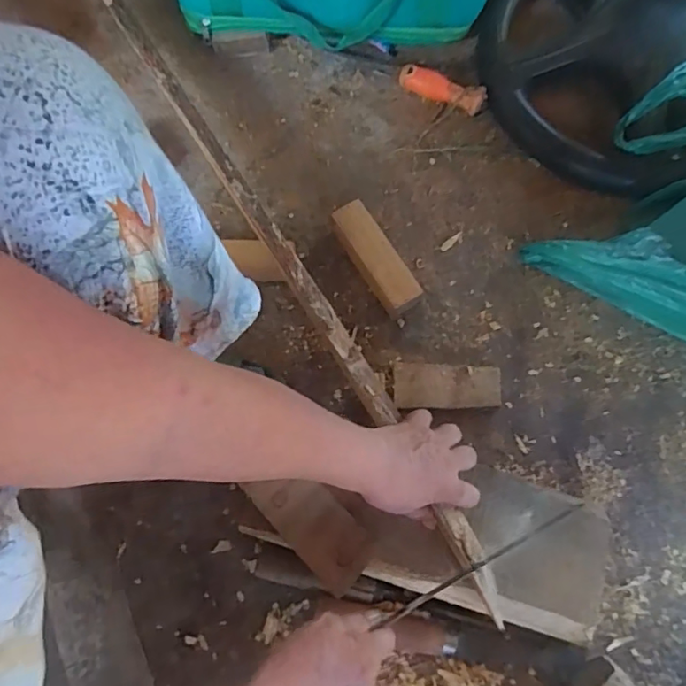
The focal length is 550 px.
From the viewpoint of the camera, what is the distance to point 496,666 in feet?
1.719

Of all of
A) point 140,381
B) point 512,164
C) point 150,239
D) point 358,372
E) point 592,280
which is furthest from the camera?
point 512,164

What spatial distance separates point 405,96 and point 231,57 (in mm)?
238

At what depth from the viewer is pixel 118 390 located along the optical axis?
0.227 m

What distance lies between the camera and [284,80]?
73.4cm

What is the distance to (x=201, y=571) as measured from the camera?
56.2 centimetres

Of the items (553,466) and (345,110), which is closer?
(553,466)

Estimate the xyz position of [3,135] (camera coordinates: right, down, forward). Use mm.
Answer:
(-123, -75, 204)

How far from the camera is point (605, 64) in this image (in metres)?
0.666

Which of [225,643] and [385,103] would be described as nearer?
[225,643]

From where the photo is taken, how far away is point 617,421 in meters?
0.588

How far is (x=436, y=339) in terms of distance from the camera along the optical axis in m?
0.617

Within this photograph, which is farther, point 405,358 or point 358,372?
point 405,358

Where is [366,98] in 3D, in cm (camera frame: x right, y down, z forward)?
(3.1, -31.8, 72.0)

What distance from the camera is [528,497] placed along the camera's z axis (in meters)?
0.523

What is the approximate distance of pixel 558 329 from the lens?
0.615m

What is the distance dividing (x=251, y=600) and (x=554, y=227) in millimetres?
538

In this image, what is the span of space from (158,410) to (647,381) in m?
0.550

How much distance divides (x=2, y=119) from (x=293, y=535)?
405 mm

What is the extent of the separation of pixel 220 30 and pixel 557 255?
20.27 inches

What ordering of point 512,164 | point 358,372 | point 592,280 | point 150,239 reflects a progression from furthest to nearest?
point 512,164 > point 592,280 > point 358,372 > point 150,239

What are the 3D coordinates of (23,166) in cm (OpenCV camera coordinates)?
(-11.9, -6.6, 21.0)

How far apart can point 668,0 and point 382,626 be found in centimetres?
72.8
